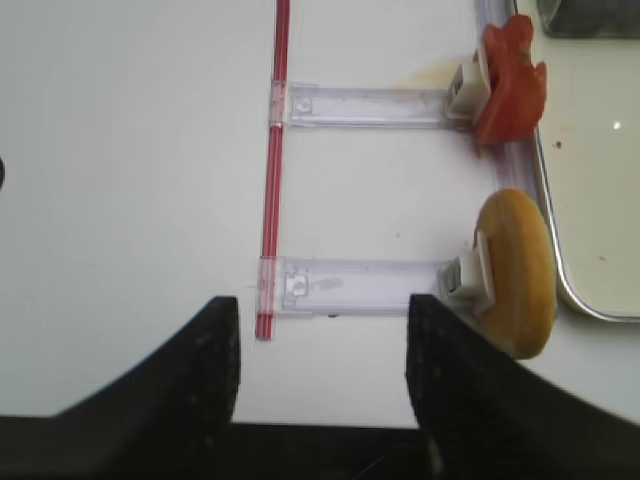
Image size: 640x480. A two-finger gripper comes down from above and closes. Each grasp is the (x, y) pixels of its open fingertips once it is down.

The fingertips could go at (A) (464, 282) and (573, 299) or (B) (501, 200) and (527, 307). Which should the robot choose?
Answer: A

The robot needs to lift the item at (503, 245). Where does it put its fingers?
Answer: [[459, 221], [571, 301]]

